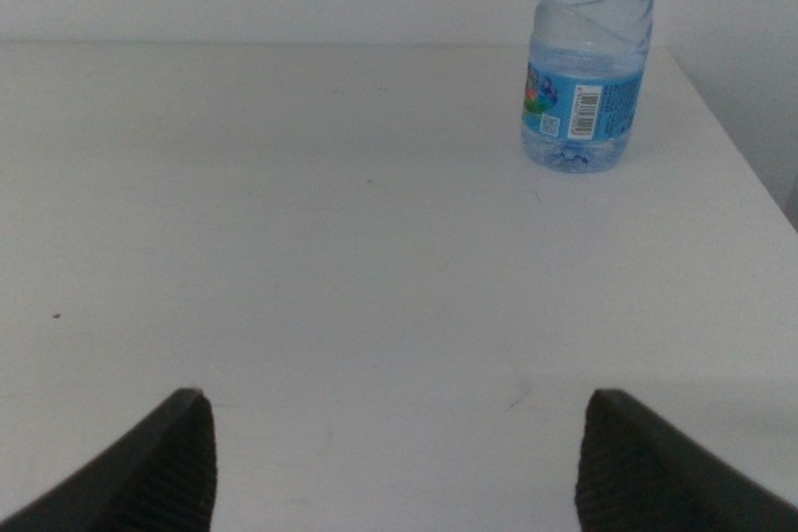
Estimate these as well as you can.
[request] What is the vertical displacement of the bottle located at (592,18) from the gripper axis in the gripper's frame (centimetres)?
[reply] 4.8 up
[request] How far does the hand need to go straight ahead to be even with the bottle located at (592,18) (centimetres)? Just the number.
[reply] 30.6
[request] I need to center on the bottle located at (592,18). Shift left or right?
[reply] right
